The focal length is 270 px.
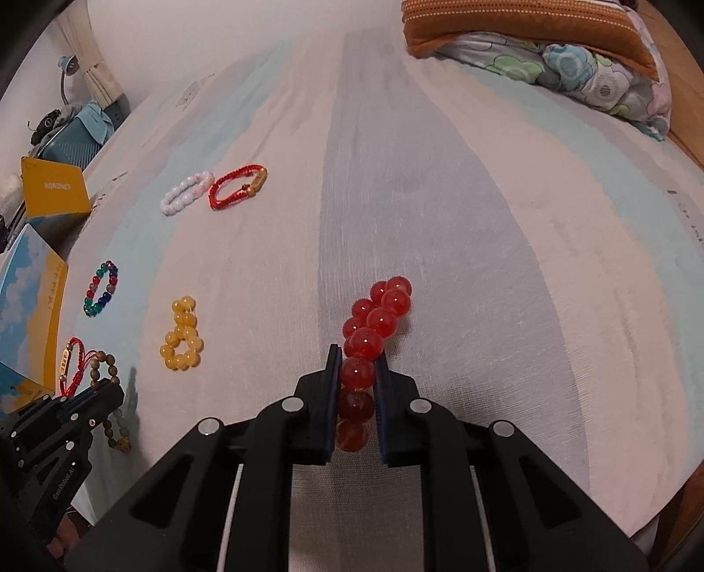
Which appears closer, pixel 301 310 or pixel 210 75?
pixel 301 310

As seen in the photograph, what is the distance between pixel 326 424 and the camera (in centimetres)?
7.0

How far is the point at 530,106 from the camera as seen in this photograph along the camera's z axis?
31.9cm

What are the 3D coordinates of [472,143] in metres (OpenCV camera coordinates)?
(0.121, -0.153, 0.242)

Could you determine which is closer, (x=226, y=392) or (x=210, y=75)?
(x=226, y=392)

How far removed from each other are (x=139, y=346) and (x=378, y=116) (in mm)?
360

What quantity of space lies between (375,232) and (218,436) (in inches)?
6.24

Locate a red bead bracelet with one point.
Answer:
(374,321)

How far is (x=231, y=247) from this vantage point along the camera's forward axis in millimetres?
196

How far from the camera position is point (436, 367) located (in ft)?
0.449

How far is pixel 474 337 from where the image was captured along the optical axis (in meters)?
0.142

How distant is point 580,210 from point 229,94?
0.754 metres

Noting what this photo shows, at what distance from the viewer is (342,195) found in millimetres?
210

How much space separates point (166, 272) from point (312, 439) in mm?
209

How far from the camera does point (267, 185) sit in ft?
0.763

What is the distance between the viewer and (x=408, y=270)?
0.550 ft

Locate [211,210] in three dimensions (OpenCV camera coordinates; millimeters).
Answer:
(-142, -74, 226)
